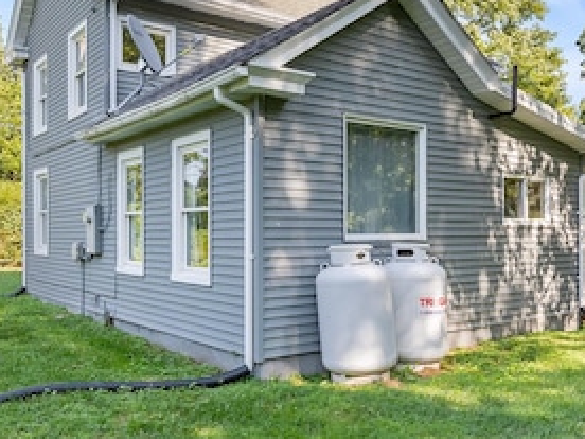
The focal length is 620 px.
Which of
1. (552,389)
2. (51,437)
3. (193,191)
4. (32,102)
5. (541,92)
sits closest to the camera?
(51,437)

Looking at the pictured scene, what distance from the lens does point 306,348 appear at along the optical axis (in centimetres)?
619

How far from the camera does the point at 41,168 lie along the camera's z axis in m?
11.8

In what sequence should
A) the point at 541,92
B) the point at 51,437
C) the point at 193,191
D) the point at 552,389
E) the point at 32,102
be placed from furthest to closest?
1. the point at 541,92
2. the point at 32,102
3. the point at 193,191
4. the point at 552,389
5. the point at 51,437

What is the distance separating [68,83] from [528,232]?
24.7 ft

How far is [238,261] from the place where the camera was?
604 cm

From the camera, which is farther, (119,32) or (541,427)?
(119,32)

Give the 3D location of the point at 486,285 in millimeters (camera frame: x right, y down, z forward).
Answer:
(2420, 816, 7981)

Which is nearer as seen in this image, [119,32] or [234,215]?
[234,215]

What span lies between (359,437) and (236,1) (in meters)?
7.32

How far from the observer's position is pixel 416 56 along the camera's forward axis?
23.6ft

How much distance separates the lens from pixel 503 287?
26.9 ft

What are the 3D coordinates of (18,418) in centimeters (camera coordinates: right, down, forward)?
(-204, 147, 456)

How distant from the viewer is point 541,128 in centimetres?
861

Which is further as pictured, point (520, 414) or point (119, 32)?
point (119, 32)

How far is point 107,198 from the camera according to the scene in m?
8.89

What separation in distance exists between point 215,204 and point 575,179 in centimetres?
570

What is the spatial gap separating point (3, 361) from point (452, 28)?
612 cm

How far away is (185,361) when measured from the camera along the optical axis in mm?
6683

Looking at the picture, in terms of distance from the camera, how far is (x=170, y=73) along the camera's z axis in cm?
884

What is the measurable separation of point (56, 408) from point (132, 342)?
275cm

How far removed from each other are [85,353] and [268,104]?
11.6 feet

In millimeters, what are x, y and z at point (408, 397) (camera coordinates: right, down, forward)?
(963, 1499, 5357)
